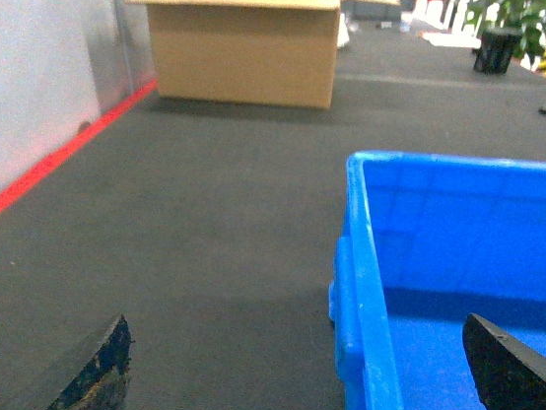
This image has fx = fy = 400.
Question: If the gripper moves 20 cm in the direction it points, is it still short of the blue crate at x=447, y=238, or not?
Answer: yep

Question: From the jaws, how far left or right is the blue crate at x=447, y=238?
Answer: 181 mm to the right

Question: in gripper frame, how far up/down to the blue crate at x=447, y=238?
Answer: 134 mm down

